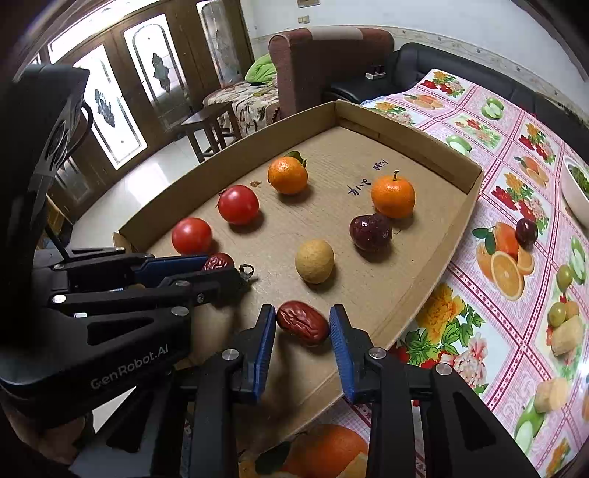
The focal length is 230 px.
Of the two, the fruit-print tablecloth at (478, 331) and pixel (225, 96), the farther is pixel (225, 96).
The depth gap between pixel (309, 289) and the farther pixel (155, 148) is 2083 mm.
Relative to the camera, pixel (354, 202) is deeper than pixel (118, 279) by 83 mm.
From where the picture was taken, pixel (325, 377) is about 118 mm away.
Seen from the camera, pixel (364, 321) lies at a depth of 134 mm.
